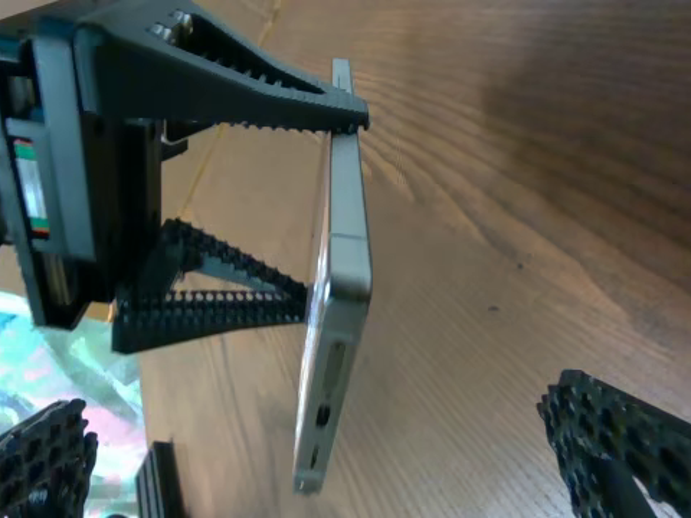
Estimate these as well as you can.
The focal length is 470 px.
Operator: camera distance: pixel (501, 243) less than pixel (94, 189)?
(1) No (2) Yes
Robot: 1
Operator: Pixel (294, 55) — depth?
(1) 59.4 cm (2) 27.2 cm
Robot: 1
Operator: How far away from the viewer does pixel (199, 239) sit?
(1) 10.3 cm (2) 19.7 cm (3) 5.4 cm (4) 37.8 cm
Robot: 2
